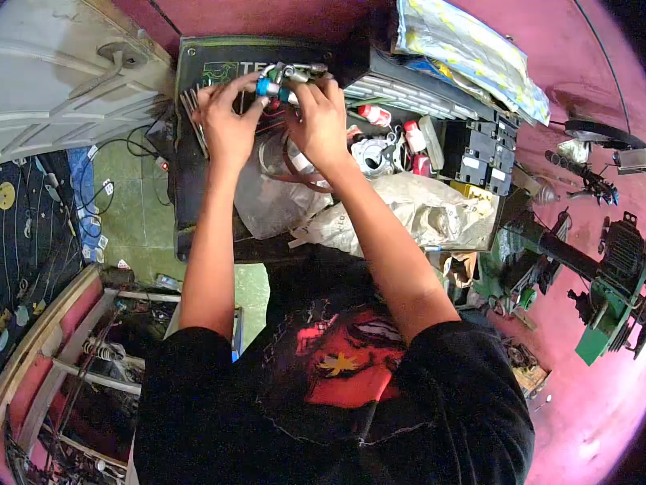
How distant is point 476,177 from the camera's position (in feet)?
1.811

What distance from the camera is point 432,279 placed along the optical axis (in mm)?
315

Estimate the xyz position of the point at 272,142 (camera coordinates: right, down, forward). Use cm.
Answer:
(-9.9, -20.4, 47.1)

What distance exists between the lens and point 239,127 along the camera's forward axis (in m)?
0.294

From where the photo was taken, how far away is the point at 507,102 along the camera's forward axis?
0.279 meters

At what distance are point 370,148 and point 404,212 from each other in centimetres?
16.4

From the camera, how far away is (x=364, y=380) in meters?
0.223

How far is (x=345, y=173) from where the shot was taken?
33.8 cm

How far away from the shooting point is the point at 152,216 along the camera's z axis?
1118 mm

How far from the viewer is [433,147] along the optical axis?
1.704ft

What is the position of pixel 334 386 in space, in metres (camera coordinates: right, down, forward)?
(0.015, 0.151, 0.232)

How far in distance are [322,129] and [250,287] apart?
1.277 metres

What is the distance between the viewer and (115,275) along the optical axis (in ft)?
3.567

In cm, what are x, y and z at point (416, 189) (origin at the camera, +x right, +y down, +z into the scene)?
(19.6, -11.0, 48.4)
